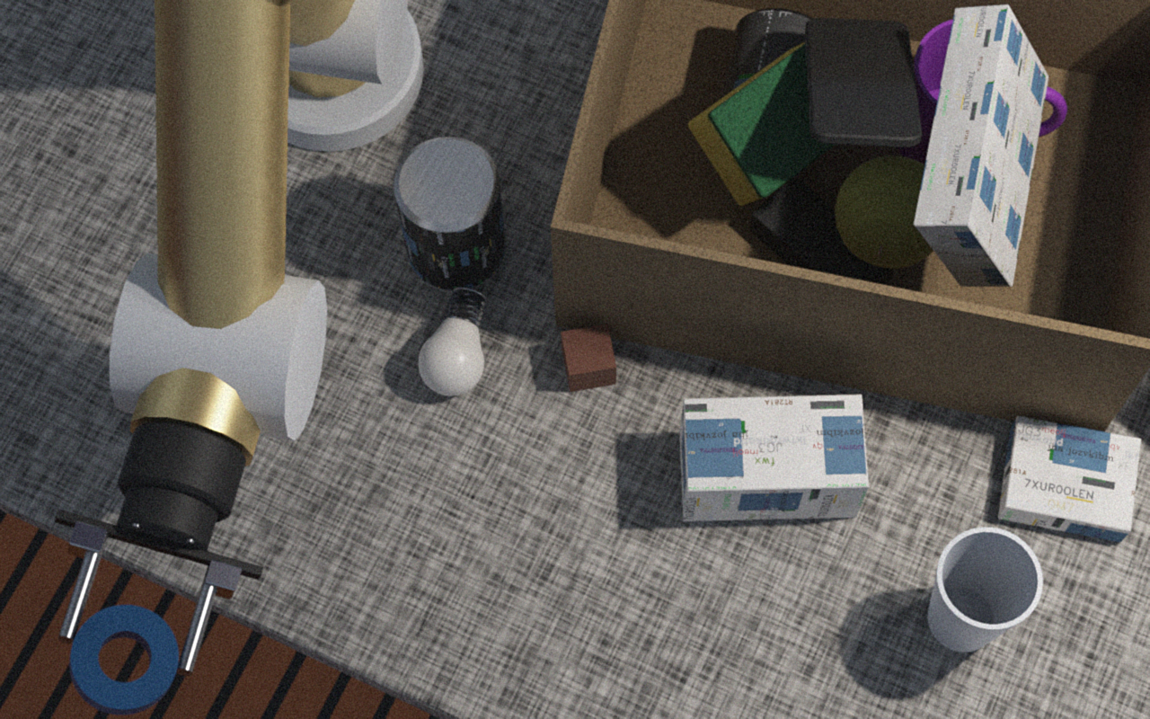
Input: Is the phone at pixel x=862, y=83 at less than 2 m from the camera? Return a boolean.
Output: True
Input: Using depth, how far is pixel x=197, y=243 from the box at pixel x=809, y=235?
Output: 0.46 m
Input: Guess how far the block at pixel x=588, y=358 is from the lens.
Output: 1.42 m
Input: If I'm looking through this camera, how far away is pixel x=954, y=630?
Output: 1.32 m
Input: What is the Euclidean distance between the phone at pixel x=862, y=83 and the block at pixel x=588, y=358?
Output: 0.27 m
